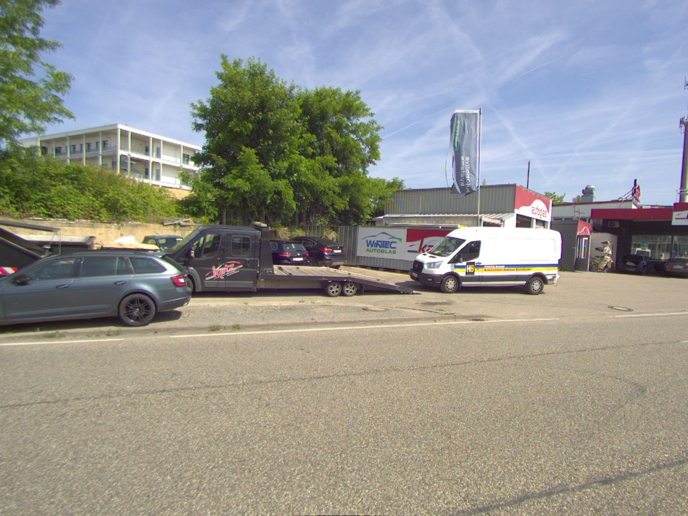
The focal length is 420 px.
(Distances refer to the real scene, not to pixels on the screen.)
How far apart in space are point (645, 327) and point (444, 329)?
5.14 metres

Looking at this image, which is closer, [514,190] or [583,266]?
[514,190]

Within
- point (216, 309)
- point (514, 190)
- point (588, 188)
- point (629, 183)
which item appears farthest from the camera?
point (588, 188)

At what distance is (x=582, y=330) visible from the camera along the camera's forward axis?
31.4 ft

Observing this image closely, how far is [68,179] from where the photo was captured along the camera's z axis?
55.9ft

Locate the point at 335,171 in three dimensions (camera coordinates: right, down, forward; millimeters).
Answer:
(-569, -5504, 27971)

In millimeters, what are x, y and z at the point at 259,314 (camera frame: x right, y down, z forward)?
(-2016, 1283, 10060)

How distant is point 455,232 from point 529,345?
926 centimetres

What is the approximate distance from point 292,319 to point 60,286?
4.57 meters

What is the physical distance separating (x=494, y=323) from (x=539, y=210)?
21109 mm

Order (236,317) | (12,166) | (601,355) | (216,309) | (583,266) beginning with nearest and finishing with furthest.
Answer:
1. (601,355)
2. (236,317)
3. (216,309)
4. (12,166)
5. (583,266)

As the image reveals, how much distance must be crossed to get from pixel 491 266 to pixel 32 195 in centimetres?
1711

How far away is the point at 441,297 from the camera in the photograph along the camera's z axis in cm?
1450

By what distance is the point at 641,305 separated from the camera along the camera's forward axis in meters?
15.2

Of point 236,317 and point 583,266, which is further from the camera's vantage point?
point 583,266

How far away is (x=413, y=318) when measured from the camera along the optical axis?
10779 mm

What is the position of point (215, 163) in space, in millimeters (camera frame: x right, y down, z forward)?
(-6326, -4486, 20817)

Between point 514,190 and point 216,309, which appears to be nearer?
point 216,309

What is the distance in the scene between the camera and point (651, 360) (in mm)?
6638

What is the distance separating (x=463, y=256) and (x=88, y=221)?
14688 millimetres

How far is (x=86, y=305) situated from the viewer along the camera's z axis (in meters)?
8.26

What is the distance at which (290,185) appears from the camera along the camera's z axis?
23.2 meters

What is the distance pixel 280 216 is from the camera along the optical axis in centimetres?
2391
